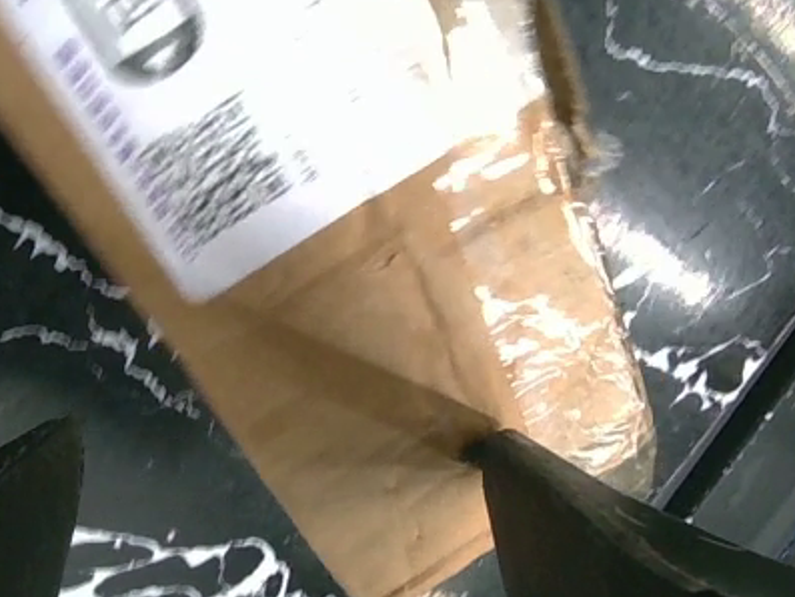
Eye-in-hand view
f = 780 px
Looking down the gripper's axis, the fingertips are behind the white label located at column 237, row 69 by one centimetre.
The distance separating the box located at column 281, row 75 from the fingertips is seven centimetres.
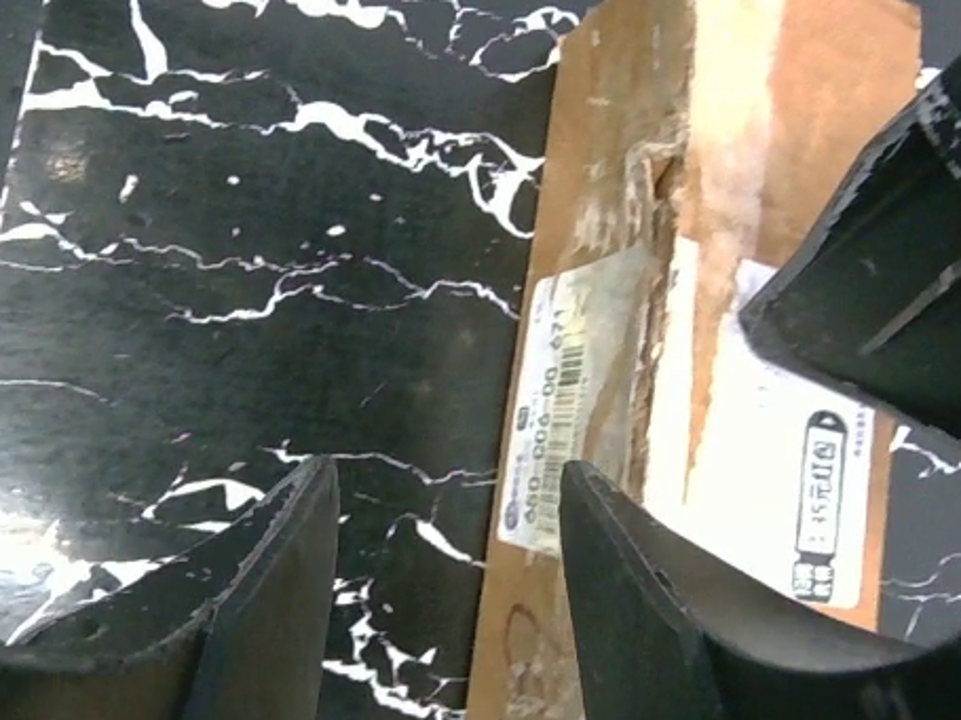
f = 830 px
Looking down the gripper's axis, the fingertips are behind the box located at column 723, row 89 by nine centimetres.
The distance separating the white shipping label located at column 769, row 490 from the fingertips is eight centimetres.
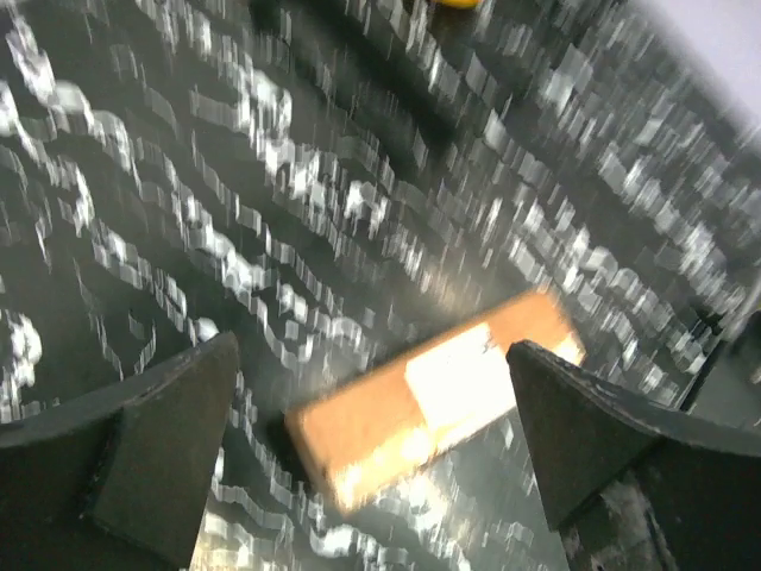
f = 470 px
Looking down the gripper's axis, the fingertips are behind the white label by nine centimetres.
